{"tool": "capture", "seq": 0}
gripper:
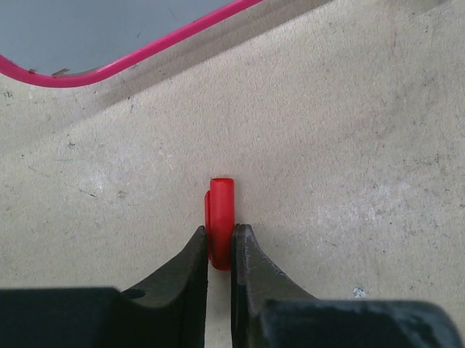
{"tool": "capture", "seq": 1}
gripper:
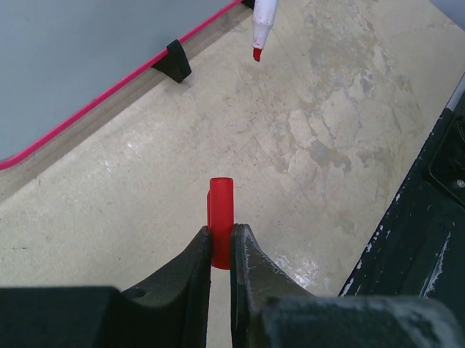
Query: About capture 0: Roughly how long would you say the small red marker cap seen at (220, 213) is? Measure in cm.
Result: 4 cm
